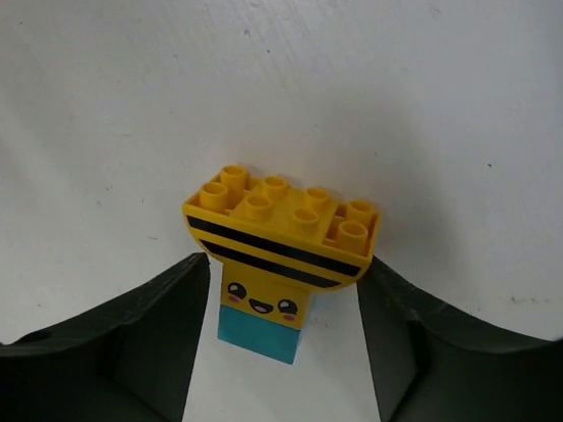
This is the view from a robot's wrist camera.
(1) what is distance of the surface at (x=469, y=169) to the camera
Solution: 12.8 cm
(2) How far does the surface at (x=307, y=403) lie from the point of view of this shot?
Solution: 20.9 cm
(3) When you look at this photo, can you tell me which of the two, the surface at (x=291, y=20) or the surface at (x=424, y=391), is positioned farther away from the camera that took it?
Solution: the surface at (x=291, y=20)
(4) what depth is the surface at (x=380, y=317) at
Solution: 11.2 cm
(5) If I'm looking through this camera, how far away is the surface at (x=449, y=181)?
Solution: 13.1 cm
(6) Tell me the distance from the camera to the surface at (x=266, y=206).
Solution: 12.9 cm
(7) What distance is there between the surface at (x=469, y=169) and the surface at (x=449, y=181)?
Solution: 0.7 cm
